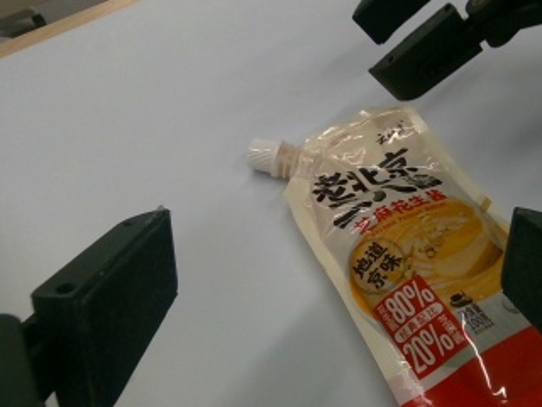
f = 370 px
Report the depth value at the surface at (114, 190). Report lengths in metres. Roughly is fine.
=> Roughly 0.21 m.
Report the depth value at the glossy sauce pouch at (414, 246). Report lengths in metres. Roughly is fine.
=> Roughly 0.15 m.
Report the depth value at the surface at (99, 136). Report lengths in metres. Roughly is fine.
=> Roughly 0.25 m.
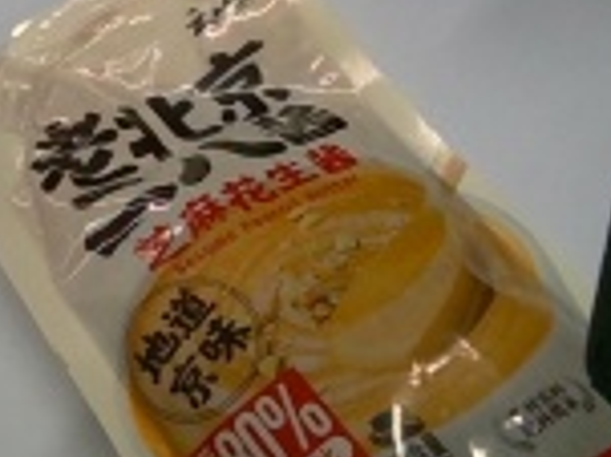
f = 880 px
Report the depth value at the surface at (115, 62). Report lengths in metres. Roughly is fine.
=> Roughly 0.19 m.
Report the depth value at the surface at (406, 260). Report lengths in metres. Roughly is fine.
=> Roughly 0.16 m.
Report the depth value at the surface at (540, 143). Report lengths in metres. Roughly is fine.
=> Roughly 0.20 m.
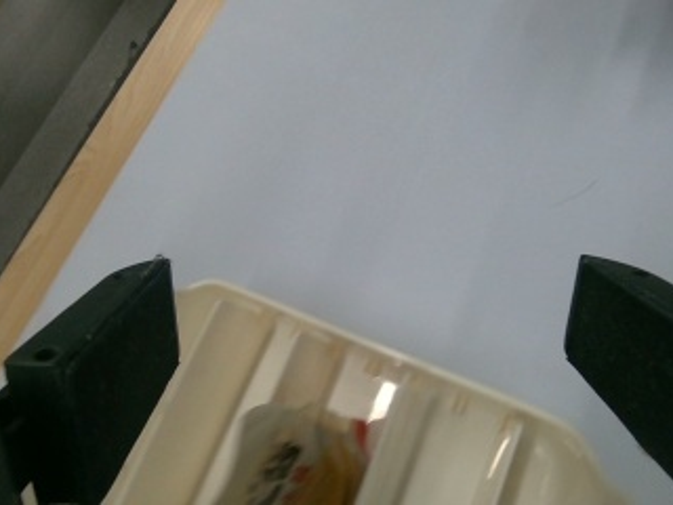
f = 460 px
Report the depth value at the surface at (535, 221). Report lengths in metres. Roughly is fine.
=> Roughly 0.28 m.
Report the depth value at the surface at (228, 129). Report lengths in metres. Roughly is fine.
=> Roughly 0.37 m.
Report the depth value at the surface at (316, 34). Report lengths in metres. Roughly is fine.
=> Roughly 0.38 m.
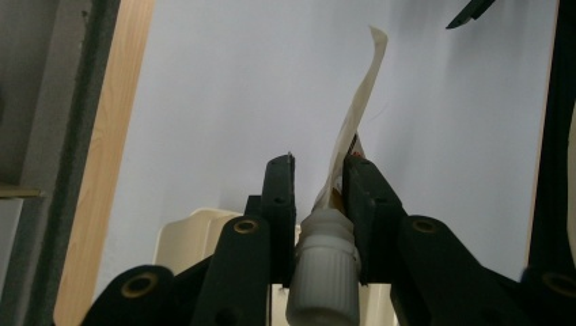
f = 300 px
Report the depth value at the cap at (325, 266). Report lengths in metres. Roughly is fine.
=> Roughly 0.08 m.
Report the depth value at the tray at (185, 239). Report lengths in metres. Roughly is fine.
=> Roughly 0.31 m.
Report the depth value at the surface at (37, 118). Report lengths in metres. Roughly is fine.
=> Roughly 1.28 m.
